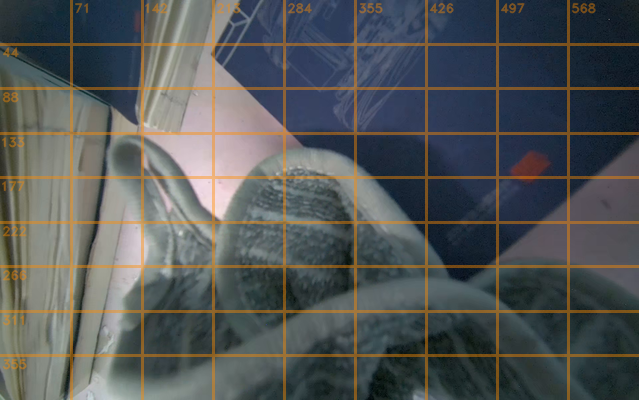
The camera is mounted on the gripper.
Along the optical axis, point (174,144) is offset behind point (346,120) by 3.3 cm.
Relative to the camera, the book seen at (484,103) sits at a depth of 6.5 cm.
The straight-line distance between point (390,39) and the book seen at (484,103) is 3.5 cm.
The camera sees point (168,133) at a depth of 11.3 cm.
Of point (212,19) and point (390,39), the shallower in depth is point (390,39).
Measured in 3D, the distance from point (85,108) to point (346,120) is 11.4 cm.
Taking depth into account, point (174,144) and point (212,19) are 5.7 cm apart.
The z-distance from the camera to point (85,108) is 9.8 cm.
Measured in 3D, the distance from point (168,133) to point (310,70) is 8.0 cm.
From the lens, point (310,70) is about 8.4 cm away.
